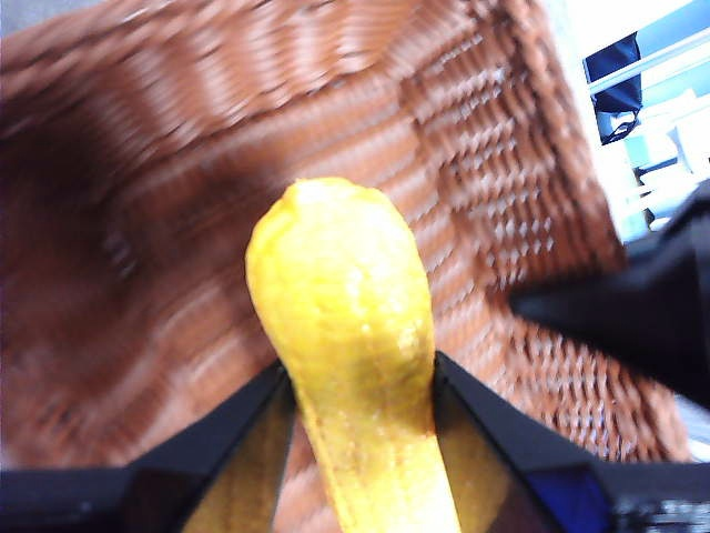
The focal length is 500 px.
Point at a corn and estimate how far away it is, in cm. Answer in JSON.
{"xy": [350, 334], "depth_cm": 14.0}
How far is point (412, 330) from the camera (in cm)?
14.4
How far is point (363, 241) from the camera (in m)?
0.14
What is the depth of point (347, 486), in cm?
16.3
